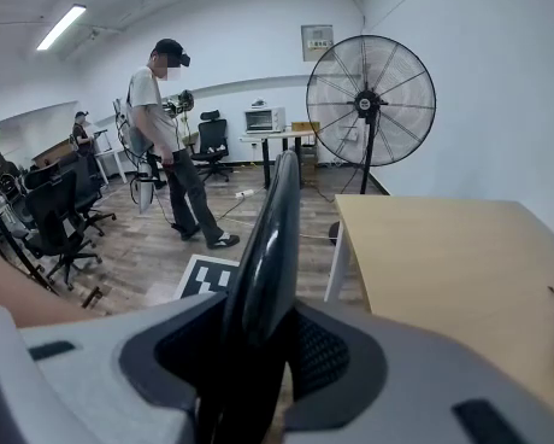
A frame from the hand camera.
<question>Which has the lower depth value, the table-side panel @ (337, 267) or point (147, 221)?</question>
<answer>the table-side panel @ (337, 267)</answer>
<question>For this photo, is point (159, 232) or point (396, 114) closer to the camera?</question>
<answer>point (396, 114)</answer>
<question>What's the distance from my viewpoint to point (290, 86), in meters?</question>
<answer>2.51 meters</answer>
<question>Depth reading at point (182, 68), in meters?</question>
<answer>2.23 meters</answer>
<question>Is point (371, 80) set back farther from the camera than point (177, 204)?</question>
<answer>no</answer>
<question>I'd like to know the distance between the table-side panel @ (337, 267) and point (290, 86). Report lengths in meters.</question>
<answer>2.97 meters</answer>
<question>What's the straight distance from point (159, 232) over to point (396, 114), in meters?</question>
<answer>2.28 meters</answer>
